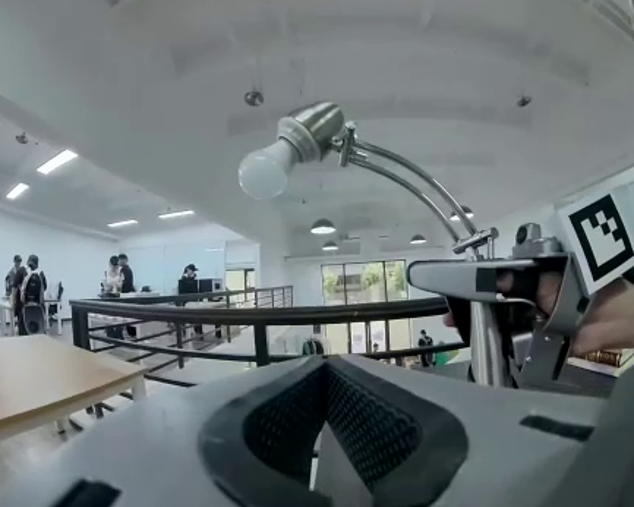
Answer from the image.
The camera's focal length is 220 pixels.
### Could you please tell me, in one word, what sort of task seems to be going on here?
Maintenance

### Say the depth of the bulb near (x=264, y=172). [feet] Answer in JSON.
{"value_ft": 0.7}

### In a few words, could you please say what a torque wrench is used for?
Tightening bolts to a set torque.

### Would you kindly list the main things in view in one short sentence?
I can see a metal lamp with a bulb, a hand holding a gripper with a black-and-white marker, a dark railing, a wooden table, and several people in the background.

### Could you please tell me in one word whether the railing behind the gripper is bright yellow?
No, black.

